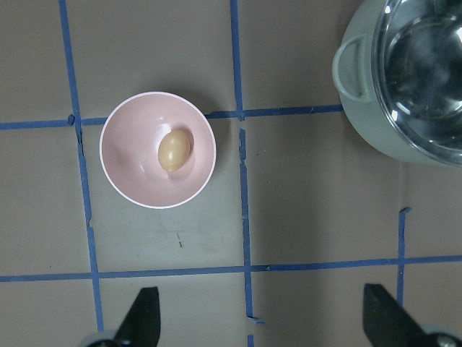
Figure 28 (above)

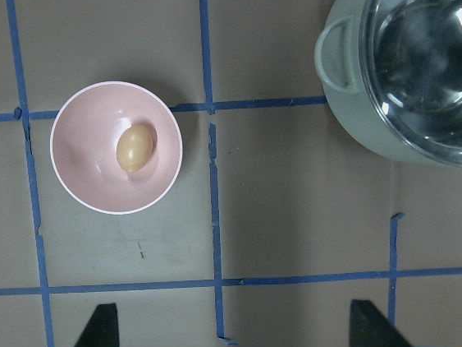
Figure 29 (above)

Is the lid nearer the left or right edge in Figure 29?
right
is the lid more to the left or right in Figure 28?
right
